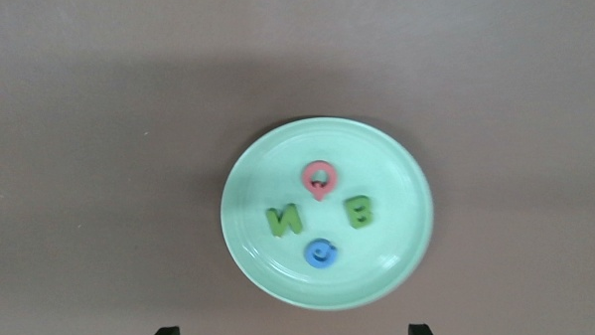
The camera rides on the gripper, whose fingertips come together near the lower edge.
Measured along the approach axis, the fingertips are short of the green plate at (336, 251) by 9 in.
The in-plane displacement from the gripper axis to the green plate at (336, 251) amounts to 1 in right and 1 in down.
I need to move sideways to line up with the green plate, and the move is 1 in right.
